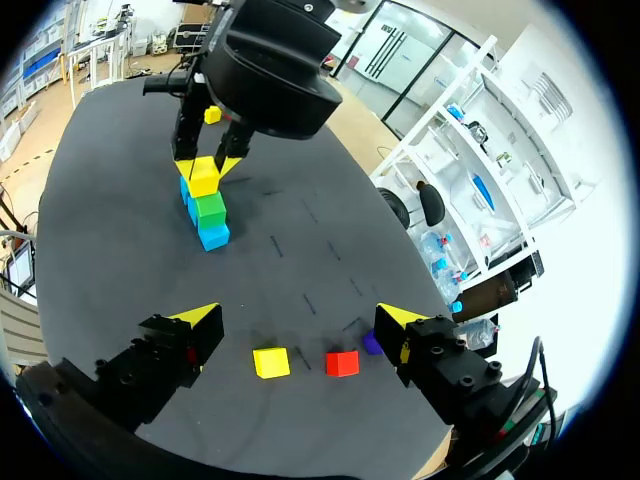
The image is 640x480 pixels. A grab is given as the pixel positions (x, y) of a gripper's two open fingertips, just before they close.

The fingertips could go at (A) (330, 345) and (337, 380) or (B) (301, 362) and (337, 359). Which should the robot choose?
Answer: A

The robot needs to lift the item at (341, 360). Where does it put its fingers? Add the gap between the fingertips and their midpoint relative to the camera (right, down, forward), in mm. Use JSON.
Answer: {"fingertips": [[310, 364], [361, 365]], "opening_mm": 77, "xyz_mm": [39, 168, 229]}

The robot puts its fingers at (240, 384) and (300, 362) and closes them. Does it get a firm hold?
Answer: Yes

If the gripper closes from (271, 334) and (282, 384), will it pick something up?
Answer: Yes

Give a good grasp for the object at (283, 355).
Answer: [[245, 364], [289, 358]]

